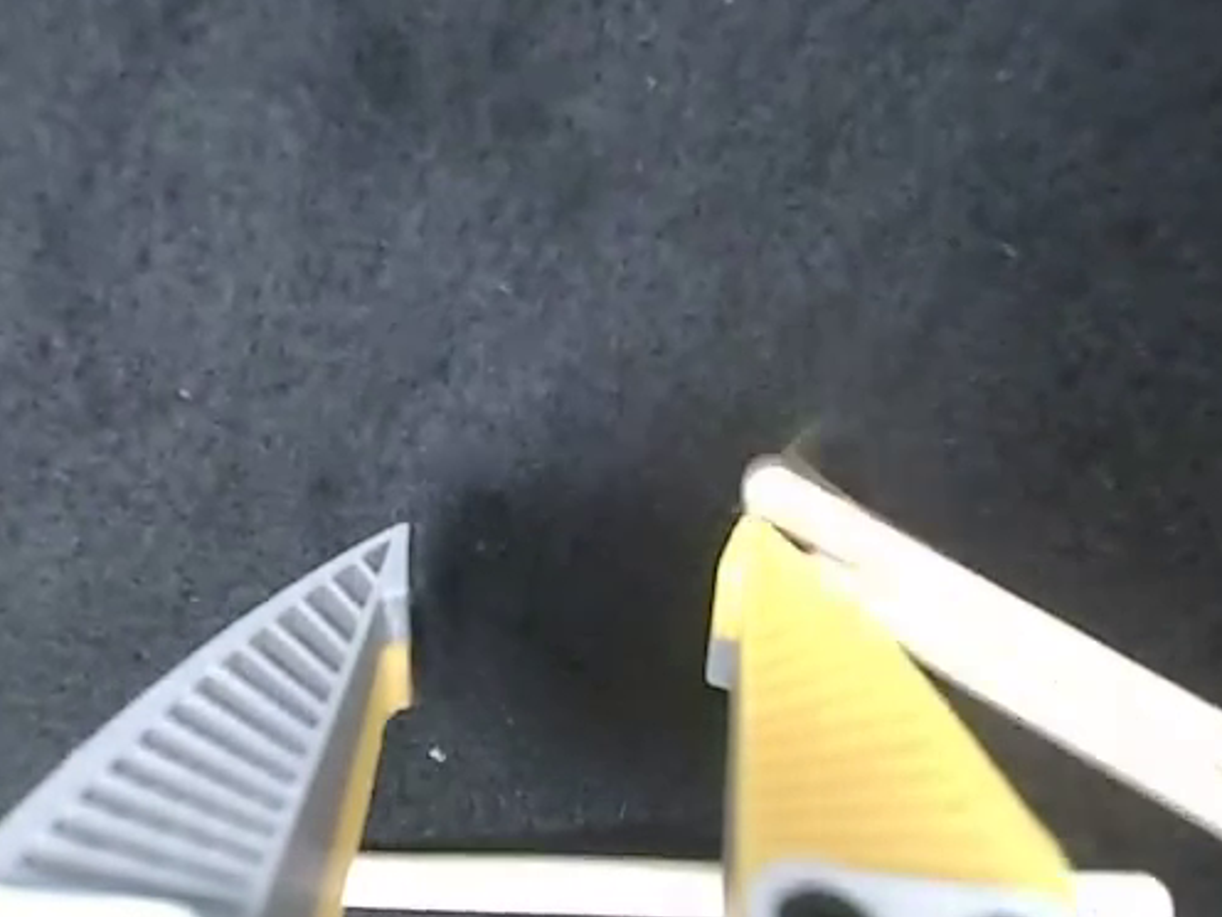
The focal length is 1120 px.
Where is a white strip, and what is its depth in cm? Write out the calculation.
Pixel: (1060, 681)
Edges: (1000, 709), (1054, 618)
Apparent size = sqrt((1054 - 1000)**2 + (709 - 618)**2) = 106 px
Actual size ~ 1.2 cm
Depth = focal length * actual size / apparent size = 1120 * 1.2 / 106 = 12.7 cm
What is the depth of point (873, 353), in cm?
12.0
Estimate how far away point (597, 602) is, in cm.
13.1
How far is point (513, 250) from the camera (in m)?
0.12
